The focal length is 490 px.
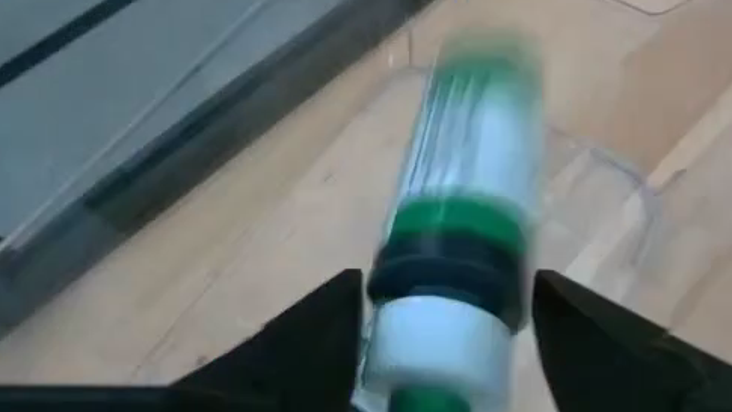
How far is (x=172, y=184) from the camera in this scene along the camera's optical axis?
0.234 metres

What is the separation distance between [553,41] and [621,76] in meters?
0.039

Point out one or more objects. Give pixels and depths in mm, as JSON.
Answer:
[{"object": "green-capped tube", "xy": [461, 249], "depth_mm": 94}]

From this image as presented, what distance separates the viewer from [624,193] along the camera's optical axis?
21.4 cm

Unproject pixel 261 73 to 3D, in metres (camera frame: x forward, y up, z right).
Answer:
(0.241, 0.064, -0.050)

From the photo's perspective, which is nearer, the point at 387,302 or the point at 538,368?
the point at 387,302

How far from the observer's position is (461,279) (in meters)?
0.091

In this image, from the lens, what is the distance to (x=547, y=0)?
0.867ft

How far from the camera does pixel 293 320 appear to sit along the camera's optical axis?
0.079 m

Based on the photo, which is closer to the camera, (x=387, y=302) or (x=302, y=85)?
(x=387, y=302)

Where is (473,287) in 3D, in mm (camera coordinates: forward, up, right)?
(91, -15, 20)

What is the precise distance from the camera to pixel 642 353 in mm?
65

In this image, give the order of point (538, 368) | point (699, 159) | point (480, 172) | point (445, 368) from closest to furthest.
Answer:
point (445, 368), point (480, 172), point (538, 368), point (699, 159)

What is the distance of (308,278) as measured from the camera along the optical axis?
0.693 ft

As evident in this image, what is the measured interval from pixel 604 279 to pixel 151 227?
200mm

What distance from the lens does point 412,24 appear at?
0.864 ft

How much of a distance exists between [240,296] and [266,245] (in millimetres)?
24

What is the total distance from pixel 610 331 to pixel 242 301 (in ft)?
0.542
